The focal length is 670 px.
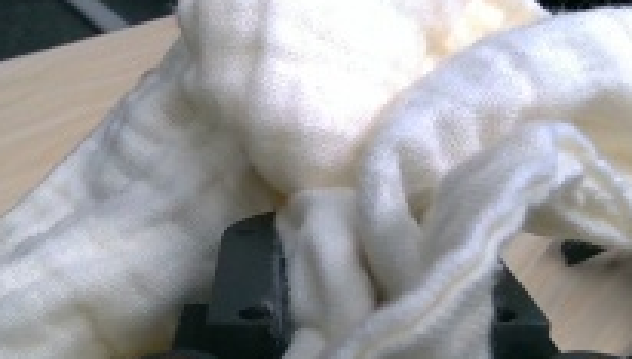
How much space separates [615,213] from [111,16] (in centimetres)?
189.2

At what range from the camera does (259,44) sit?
9.9cm

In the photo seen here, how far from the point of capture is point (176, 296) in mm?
109

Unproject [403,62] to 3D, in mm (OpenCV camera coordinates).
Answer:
(14, -18, 106)

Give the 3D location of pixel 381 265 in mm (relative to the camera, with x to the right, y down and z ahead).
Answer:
(8, 11, 84)

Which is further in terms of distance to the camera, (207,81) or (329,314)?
(207,81)

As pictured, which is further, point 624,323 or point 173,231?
point 624,323

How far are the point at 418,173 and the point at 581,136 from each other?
0.02 meters

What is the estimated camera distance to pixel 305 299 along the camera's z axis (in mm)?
86

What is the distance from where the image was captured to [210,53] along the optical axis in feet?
0.34

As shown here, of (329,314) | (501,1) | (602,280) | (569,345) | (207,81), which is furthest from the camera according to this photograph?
(602,280)

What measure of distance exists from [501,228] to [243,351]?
0.03 meters

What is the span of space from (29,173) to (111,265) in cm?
34.7

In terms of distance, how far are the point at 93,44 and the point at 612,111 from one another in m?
0.52

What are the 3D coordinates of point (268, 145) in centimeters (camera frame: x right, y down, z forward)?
(-0.7, -0.5, 9.7)

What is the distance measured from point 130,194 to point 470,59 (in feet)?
0.21

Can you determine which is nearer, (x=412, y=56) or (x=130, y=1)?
(x=412, y=56)

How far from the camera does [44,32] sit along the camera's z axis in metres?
1.75

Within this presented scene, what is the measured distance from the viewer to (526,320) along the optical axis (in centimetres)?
8.0

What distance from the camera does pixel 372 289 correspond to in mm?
85

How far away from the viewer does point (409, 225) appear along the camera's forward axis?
85mm

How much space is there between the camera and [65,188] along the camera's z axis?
13.4 cm

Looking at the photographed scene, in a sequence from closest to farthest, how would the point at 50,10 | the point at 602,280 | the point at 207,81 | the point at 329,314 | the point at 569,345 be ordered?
the point at 329,314 < the point at 207,81 < the point at 569,345 < the point at 602,280 < the point at 50,10
